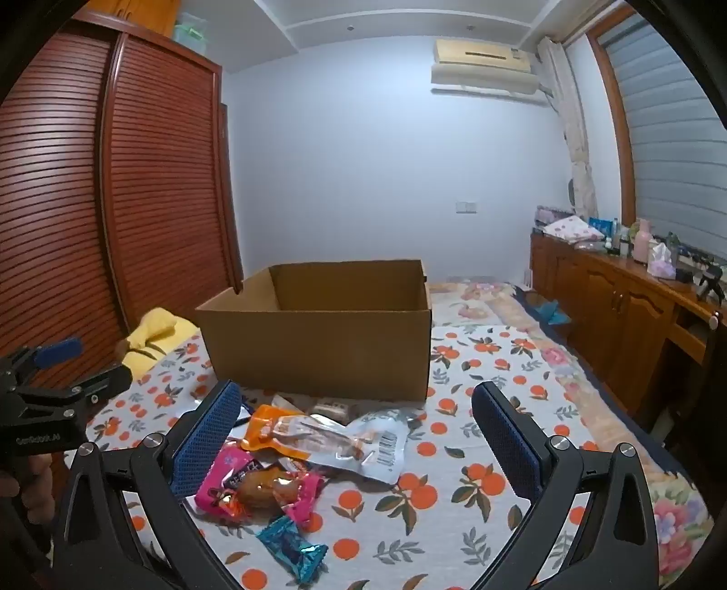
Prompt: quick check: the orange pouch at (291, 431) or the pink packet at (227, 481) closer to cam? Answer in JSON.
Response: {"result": "pink packet"}

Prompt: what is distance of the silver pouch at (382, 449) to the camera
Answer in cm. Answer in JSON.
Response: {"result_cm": 23.2}

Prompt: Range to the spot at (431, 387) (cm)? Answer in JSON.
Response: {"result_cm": 34.1}

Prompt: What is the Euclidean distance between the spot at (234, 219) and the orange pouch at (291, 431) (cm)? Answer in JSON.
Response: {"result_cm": 232.3}

